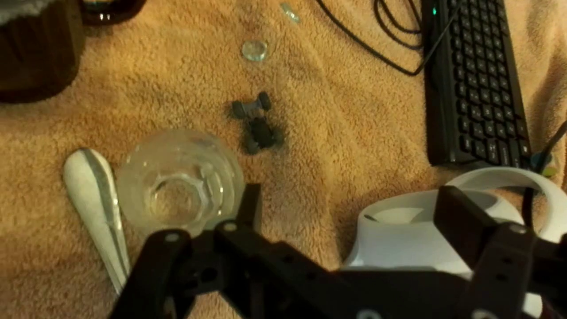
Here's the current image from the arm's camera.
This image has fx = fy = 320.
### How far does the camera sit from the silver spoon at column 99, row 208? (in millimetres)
About 174 mm

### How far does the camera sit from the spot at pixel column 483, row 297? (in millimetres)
About 74 mm

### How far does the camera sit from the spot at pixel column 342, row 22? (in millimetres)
About 296 mm

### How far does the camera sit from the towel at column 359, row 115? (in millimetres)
About 275 mm

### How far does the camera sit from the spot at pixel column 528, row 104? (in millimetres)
About 387 mm

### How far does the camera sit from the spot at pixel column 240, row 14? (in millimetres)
About 252 mm

